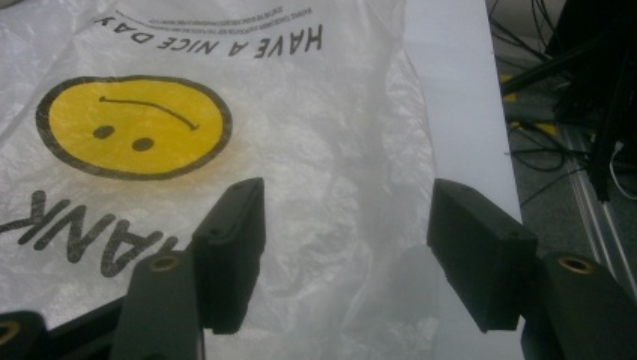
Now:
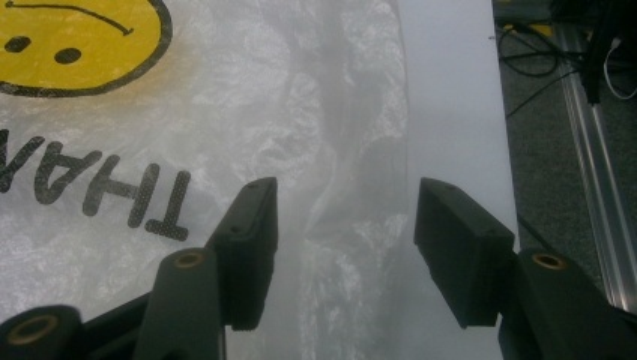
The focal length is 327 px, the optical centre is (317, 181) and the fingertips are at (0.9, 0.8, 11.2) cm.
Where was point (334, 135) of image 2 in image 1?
[371, 235]
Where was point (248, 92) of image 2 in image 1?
[294, 189]
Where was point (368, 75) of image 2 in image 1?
[404, 187]
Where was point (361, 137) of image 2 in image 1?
[397, 242]
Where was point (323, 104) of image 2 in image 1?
[362, 206]
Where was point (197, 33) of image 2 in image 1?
[253, 134]
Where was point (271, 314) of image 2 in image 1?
out of view
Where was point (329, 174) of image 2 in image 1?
[365, 272]
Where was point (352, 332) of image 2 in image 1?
out of view
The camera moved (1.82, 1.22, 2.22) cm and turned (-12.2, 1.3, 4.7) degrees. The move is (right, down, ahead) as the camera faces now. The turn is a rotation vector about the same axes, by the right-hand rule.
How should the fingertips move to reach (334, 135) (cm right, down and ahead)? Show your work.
Same point in image 1: (371, 235)
Lens distortion: small
With the camera's turn undone = (371, 235) rotated by (12.2, -1.3, -4.7) degrees = (364, 161)
Parallax in x = 364 - 334 = 30 px
Pixels from centre = 364 - 317 = 47 px
Depth = (focal length * move right - pixels from centre * move ahead) / parallax = (327 * 1.82 - 47 * 2.22) / 30 = (595.14 - 104.34) / 30 = 490.8 / 30 = 16.4 cm
Right of the camera = (x - centre x) * depth / focal length = (334 - 317) * 16.4 / 327 = 0.9 cm
Down from the camera = (y - centre y) * depth / focal length = (135 - 181) * 16.4 / 327 = -2.3 cm
Offset = (right, down, depth) - fingertips = (0.9, -2.3, 16.4) - (0.9, 0.8, 11.2) = (0.0, -3.1, 5.2) cm
Would closing now pinch that exact spot? no
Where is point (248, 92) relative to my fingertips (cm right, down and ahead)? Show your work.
Same point in image 1: (294, 189)
Lens distortion: small
With the camera's turn undone = (294, 189) rotated by (12.2, -1.3, -4.7) degrees = (284, 121)
Parallax in x = 284 - 248 = 36 px
Pixels from centre = 284 - 317 = -33 px
Depth = (focal length * move right - pixels from centre * move ahead) / parallax = (327 * 1.82 - (-33) * 2.22) / 36 = (595.14 - (-73.26)) / 36 = 668.4 / 36 = 18.6 cm
Right of the camera = (x - centre x) * depth / focal length = (248 - 317) * 18.6 / 327 = -3.9 cm
Down from the camera = (y - centre y) * depth / focal length = (92 - 181) * 18.6 / 327 = -5.1 cm
Offset = (right, down, depth) - fingertips = (-3.9, -5.1, 18.6) - (0.9, 0.8, 11.2) = (-4.8, -5.9, 7.4) cm
Would closing now pinch that exact spot? no
